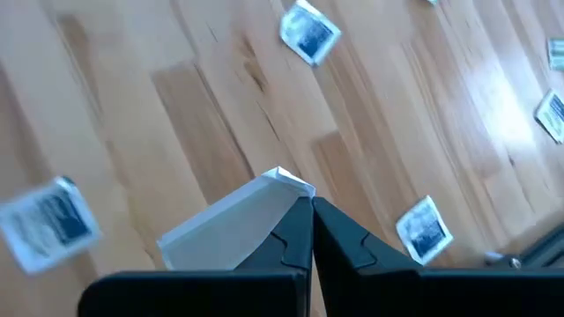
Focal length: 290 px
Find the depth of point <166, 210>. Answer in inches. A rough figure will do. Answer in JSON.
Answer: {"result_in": 9}
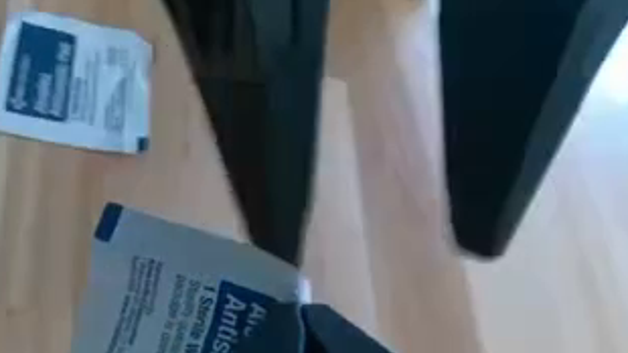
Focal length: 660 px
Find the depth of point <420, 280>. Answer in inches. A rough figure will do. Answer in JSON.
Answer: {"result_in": 10}
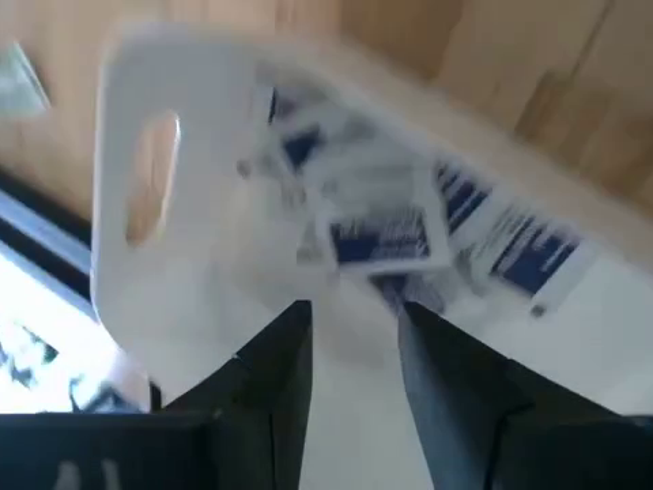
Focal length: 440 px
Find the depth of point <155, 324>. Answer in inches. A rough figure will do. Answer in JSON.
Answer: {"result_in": 8}
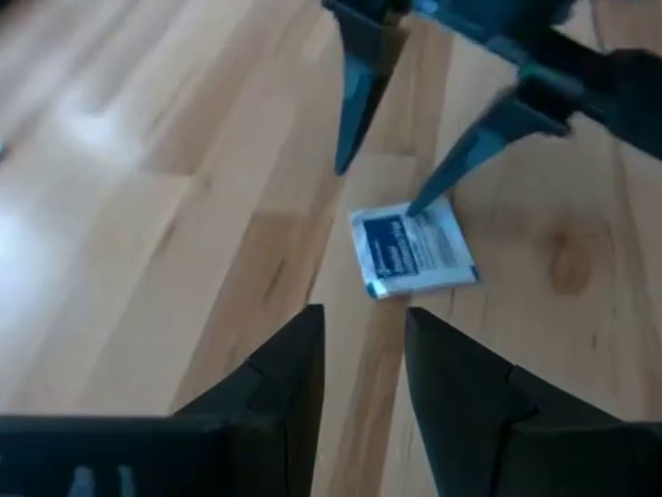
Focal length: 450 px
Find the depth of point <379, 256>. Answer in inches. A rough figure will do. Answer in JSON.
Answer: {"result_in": 8}
